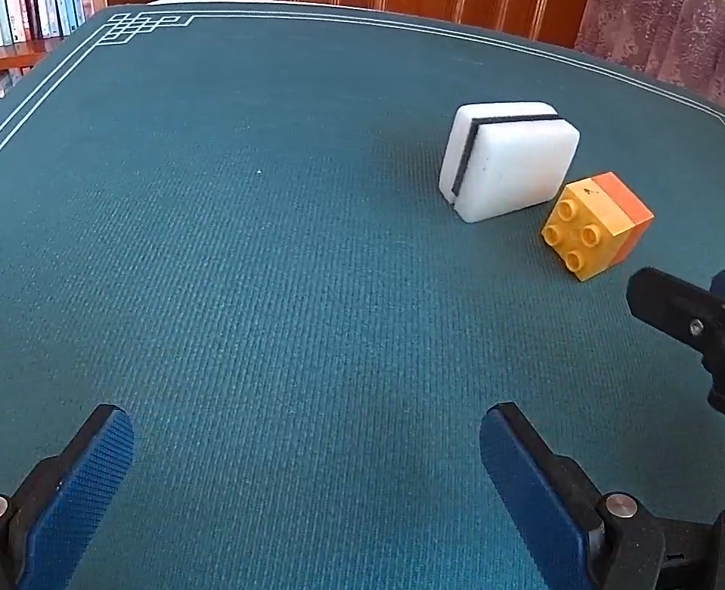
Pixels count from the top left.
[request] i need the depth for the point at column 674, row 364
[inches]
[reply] 7 in
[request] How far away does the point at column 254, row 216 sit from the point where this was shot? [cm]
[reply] 19 cm
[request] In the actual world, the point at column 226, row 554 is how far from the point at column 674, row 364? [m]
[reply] 0.19 m
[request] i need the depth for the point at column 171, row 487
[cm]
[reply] 12 cm
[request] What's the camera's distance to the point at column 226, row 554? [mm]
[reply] 112 mm
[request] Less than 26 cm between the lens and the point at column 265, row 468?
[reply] Yes
